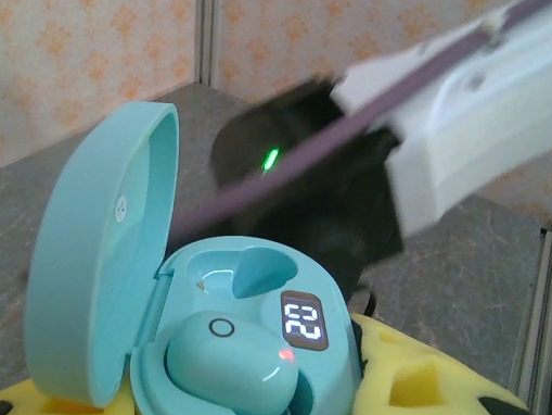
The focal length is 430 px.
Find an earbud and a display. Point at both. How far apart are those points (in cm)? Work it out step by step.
Earbud: pixel (225, 359), depth ≈ 6.2 cm
Display: pixel (304, 330), depth ≈ 7.8 cm
Gap across the image ≈ 1.4 cm
Depth gap = 7.8 - 6.2 = 1.6 cm
Distance = sqrt(gap across the image^2 + depth gap^2) = sqrt(1.4^2 + 1.6^2) = 2.1 cm
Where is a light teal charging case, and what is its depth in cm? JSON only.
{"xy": [82, 315], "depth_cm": 4.8}
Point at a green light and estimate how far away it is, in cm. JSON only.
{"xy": [272, 154], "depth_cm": 16.8}
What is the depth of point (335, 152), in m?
0.153
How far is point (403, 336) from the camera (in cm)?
8.0
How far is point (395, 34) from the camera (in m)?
0.704
